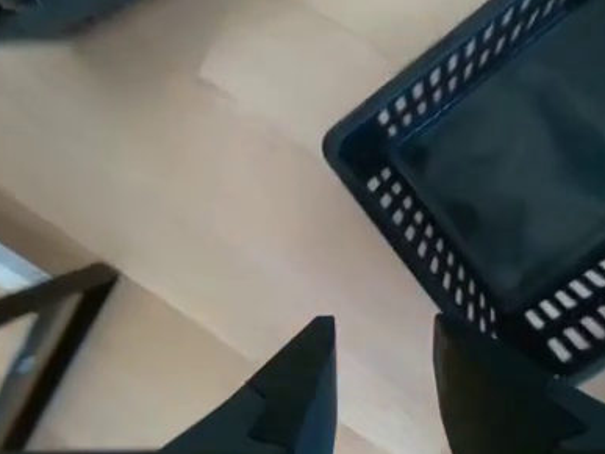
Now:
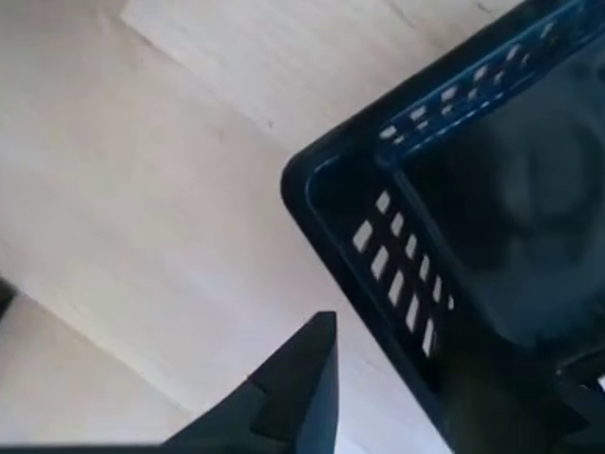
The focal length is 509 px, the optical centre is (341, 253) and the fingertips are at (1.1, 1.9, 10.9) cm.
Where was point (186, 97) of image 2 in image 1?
[245, 124]
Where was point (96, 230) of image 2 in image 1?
[180, 224]
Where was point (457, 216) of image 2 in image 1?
[444, 190]
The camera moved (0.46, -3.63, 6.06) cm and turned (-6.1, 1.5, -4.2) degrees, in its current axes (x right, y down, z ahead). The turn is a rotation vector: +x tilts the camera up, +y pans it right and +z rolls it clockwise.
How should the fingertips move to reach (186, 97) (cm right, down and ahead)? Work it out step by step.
Same point in image 1: (245, 124)
Lens distortion: small
Without the rotation = (245, 124) rotated by (6.1, -1.5, 4.2) degrees = (240, 56)
Shift in x = 240 - 186 = 54 px
Pixels from centre = 240 - 341 = -101 px
Depth = (focal length * move right - pixels from centre * move ahead) / shift = (509 * 0.46 - (-101) * 6.06) / 54 = (234.14 - (-612.06)) / 54 = 846.2 / 54 = 15.7 cm
Right of the camera = (x - centre x) * depth / focal length = (186 - 341) * 15.7 / 509 = -4.8 cm
Down from the camera = (y - centre y) * depth / focal length = (97 - 253) * 15.7 / 509 = -4.8 cm
Offset = (right, down, depth) - fingertips = (-4.8, -4.8, 15.7) - (1.1, 1.9, 10.9) = (-5.9, -6.7, 4.8) cm
Between the fingers? no
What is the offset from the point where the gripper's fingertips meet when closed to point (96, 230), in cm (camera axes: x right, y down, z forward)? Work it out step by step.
Same point in image 1: (180, 224)
Lens distortion: small
Without the rotation = (180, 224) rotated by (6.1, -1.5, 4.2) degrees = (168, 156)
Shift in y = 156 - 230 = -74 px
Pixels from centre = 156 - 253 = -97 px
Depth = (focal length * move down - pixels from centre * move ahead) / shift = (509 * (-3.63) - (-97) * 6.06) / (-74) = (-1847.67 - (-587.82)) / (-74) = -1259.85 / (-74) = 17.0 cm
Right of the camera = (x - centre x) * depth / focal length = (96 - 341) * 17.0 / 509 = -8.2 cm
Down from the camera = (y - centre y) * depth / focal length = (230 - 253) * 17.0 / 509 = -0.8 cm
Offset = (right, down, depth) - fingertips = (-8.2, -0.8, 17.0) - (1.1, 1.9, 10.9) = (-9.3, -2.7, 6.1) cm
Between the fingers? no
